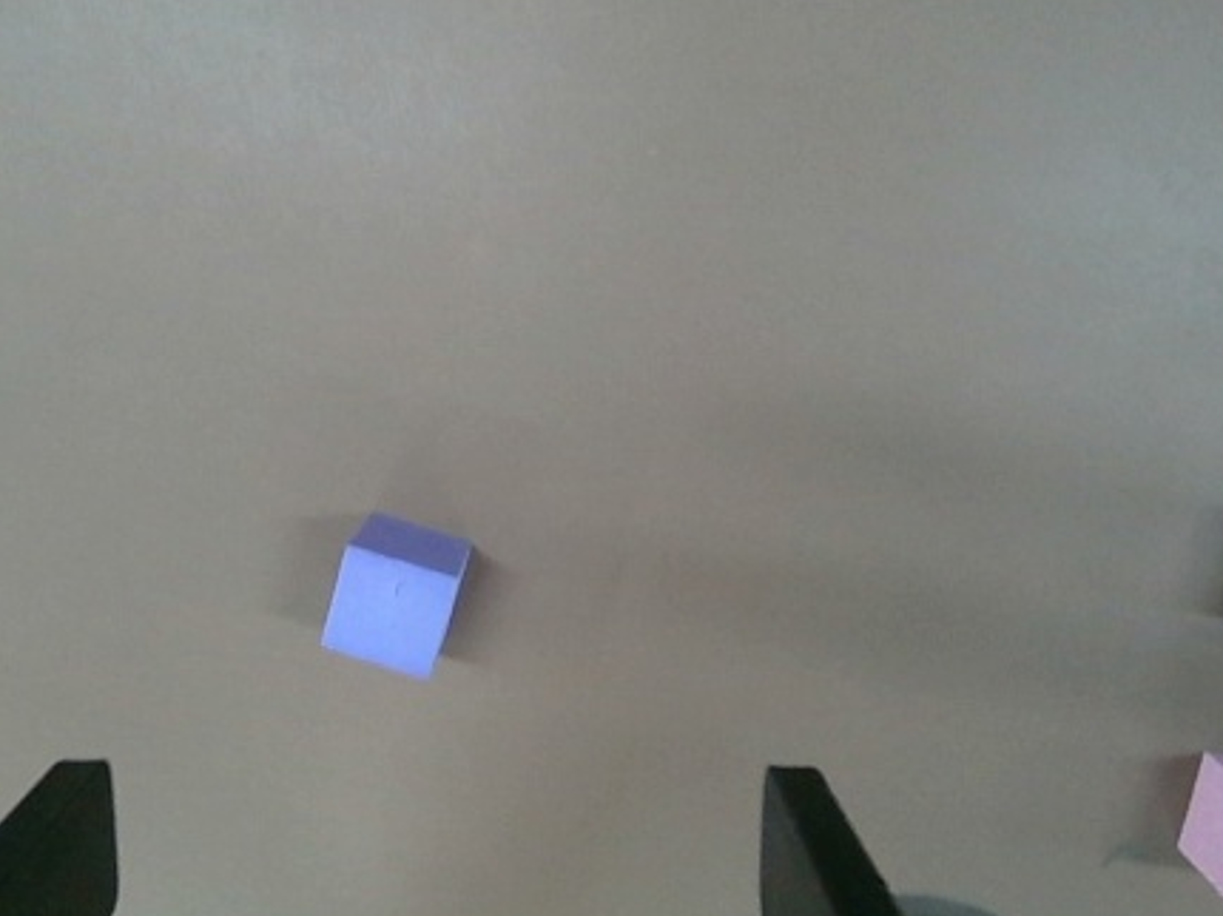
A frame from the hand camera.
required jaw opening for the purple cube at x=399, y=595	0.065 metres
Euclidean distance the brown table at x=442, y=61 to the purple cube at x=399, y=595	0.281 metres
